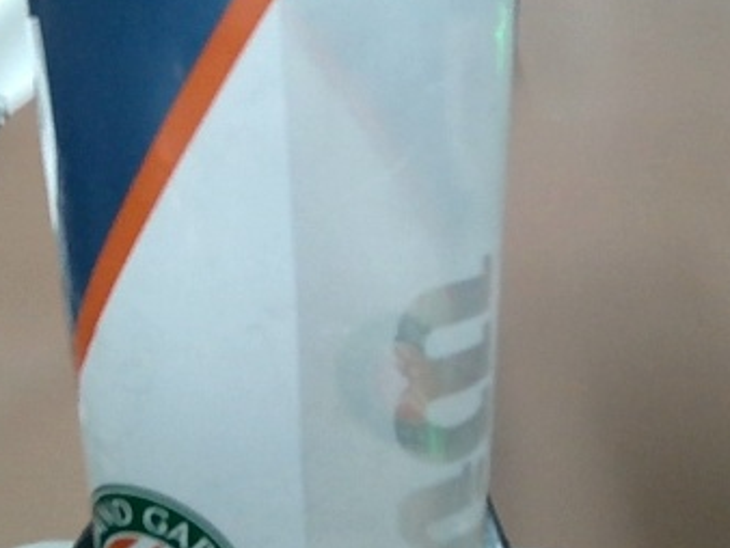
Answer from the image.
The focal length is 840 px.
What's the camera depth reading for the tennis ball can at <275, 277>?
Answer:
It's about 0.096 m away.
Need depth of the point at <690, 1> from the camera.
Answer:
Depth: 0.868 m.
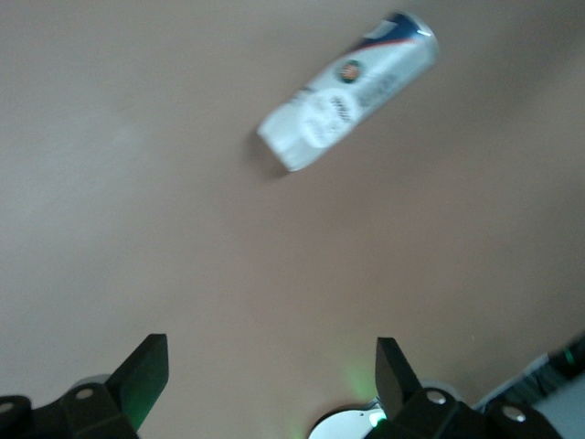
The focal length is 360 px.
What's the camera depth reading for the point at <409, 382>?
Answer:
It's about 0.116 m away.
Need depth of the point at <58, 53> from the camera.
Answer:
Depth: 0.384 m.
